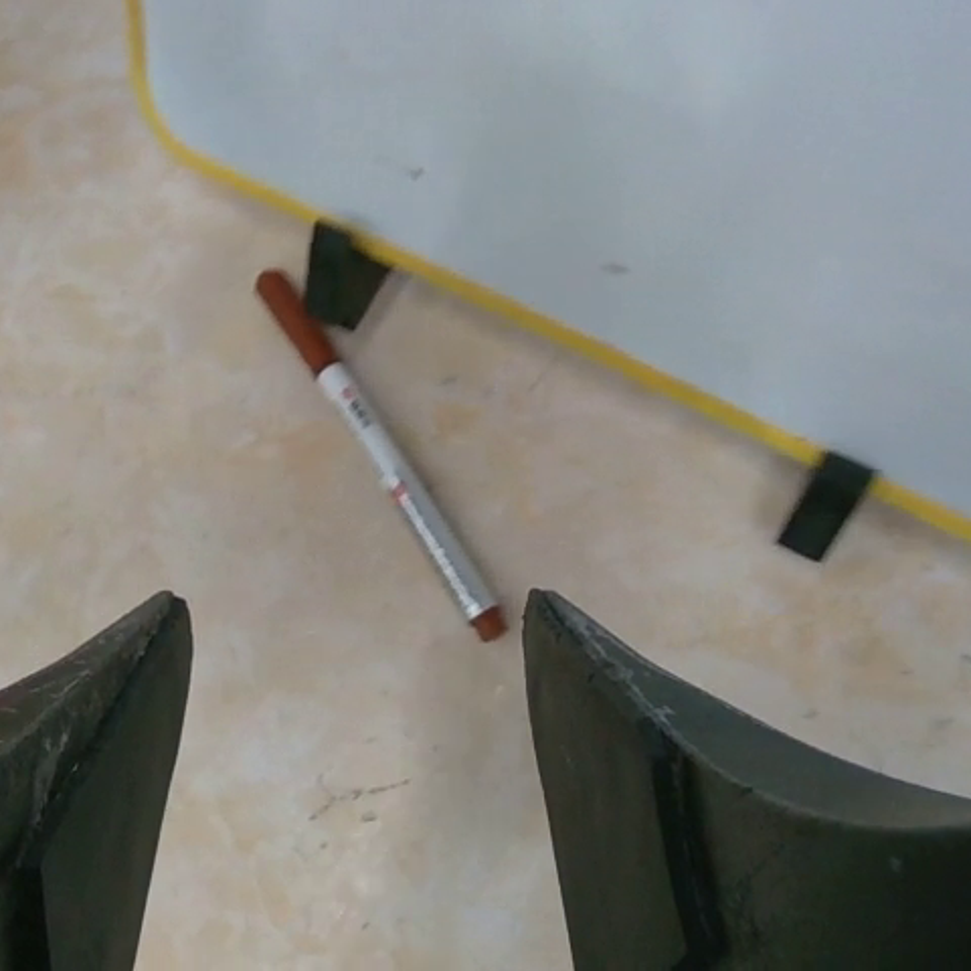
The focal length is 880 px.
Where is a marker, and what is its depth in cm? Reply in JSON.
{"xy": [401, 484], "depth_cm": 27.1}
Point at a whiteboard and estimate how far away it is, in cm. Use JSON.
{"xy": [870, 207], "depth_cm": 18.9}
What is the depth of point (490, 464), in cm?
27.5
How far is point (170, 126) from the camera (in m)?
0.290
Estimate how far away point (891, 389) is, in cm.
20.5
